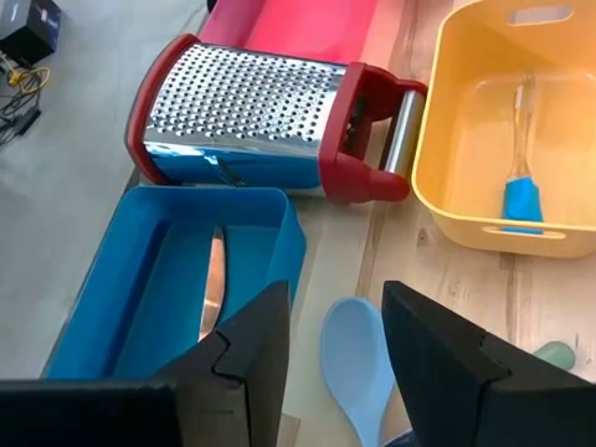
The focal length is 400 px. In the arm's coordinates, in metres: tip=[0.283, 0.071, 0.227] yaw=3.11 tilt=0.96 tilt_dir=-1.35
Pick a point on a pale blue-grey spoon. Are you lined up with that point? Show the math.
Pale blue-grey spoon: pixel (353, 360)
Going straight down, the gripper lands at: (420, 412)
Offset right in the picture ≈ -0.042 m
Offset up in the picture ≈ 0.037 m
Picture right, in the arm's axes = (cos(yaw), sin(yaw)) = (cos(3.11), sin(3.11)) = (-1.000, 0.032)
Picture up, in the arm's axes = (-sin(yaw), cos(yaw)) = (-0.032, -1.000)
Move = offset right × picture right + offset up × picture up = -0.042 × (-1.000, 0.032) + 0.037 × (-0.032, -1.000) = (0.041, -0.038) m
New position = tip + move = (0.283, 0.071) + (0.041, -0.038) = (0.324, 0.033) m
Distance to move = √(0.041² + (-0.038)²) = 0.056 m
Lined up (within 0.02 m)? 0.056 ≥ 0.02, so no
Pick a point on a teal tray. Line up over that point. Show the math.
Teal tray: pixel (179, 279)
Going straight down, the gripper lands at: (420, 412)
Offset right in the picture ≈ -0.218 m
Offset up in the picture ≈ 0.133 m
Picture right, in the arm's axes = (cos(yaw), sin(yaw)) = (cos(3.11), sin(3.11)) = (-1.000, 0.032)
Picture up, in the arm's axes = (-sin(yaw), cos(yaw)) = (-0.032, -1.000)
Move = offset right × picture right + offset up × picture up = -0.218 × (-1.000, 0.032) + 0.133 × (-0.032, -1.000) = (0.214, -0.140) m
New position = tip + move = (0.283, 0.071) + (0.214, -0.140) = (0.497, -0.069) m
Distance to move = √(0.214² + (-0.140)²) = 0.256 m
Lined up before the move (within 0.02 m)? 0.256 ≥ 0.02, so no
